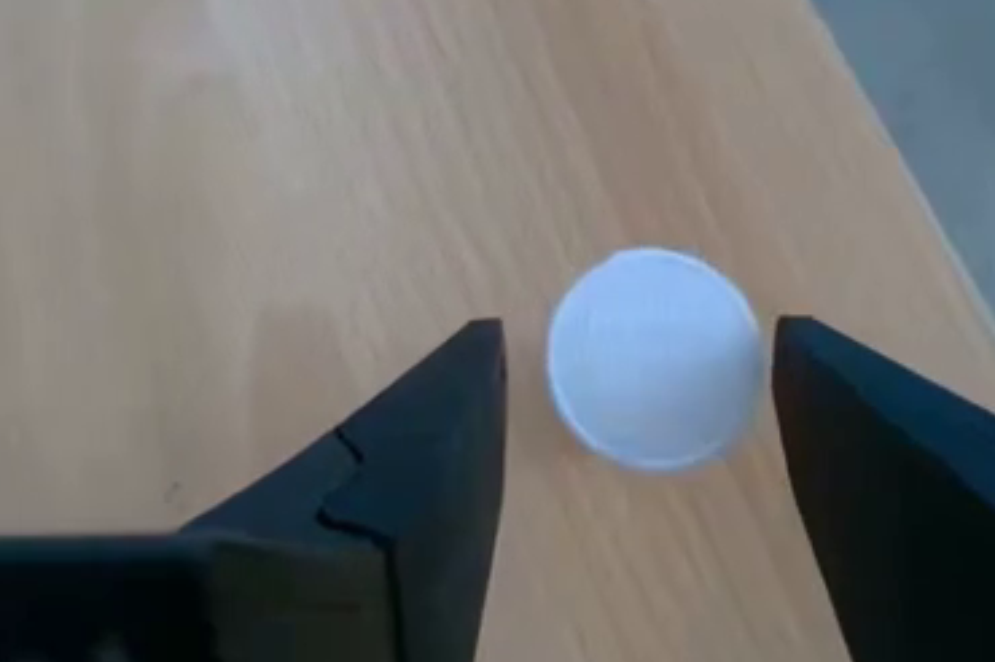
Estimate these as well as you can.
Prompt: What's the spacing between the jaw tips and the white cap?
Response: 0.007 metres

